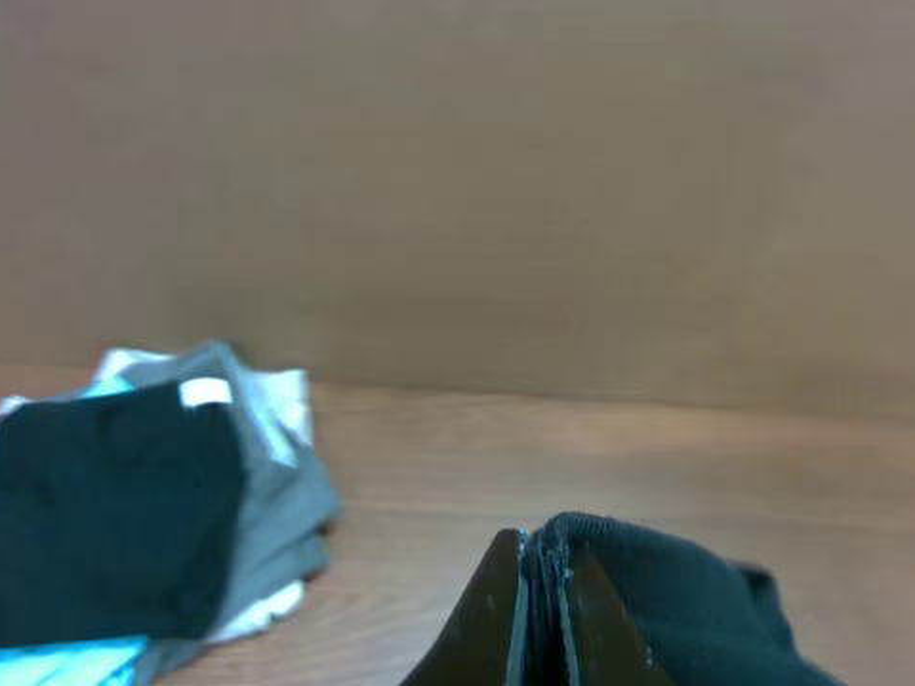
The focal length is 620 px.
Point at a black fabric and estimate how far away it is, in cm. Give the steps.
Location: (117, 479)
Endpoints: (90, 399), (107, 636)
Apparent span = √((107 − 90)² + (636 − 399)²) = 238 px
Real span ≈ 18.7 cm
Depth = focal length × real span ÷ apparent span = 620 × 18.7 ÷ 238 = 48.7 cm
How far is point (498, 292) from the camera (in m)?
0.630
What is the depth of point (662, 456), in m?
0.745
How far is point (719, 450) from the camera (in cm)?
76.6
